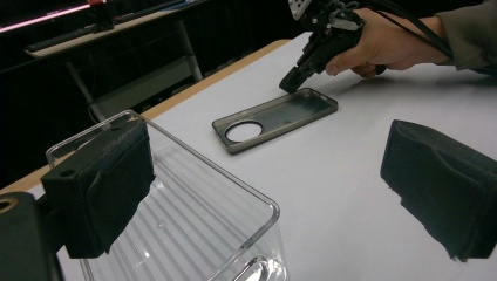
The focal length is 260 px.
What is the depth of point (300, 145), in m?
0.30
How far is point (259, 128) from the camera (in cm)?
35.5
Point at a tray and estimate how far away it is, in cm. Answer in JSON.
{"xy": [193, 223], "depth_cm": 24.2}
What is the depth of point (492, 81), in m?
0.33
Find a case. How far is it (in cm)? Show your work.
Location: (276, 117)
Edge pixels: (219, 139), (332, 98)
Size in the image = √((332 - 219)² + (139 - 98)²) = 120 px
Real size ≈ 17.0 cm
Depth = focal length · real size / size in the image = 260 · 17.0 / 120 = 36.8 cm
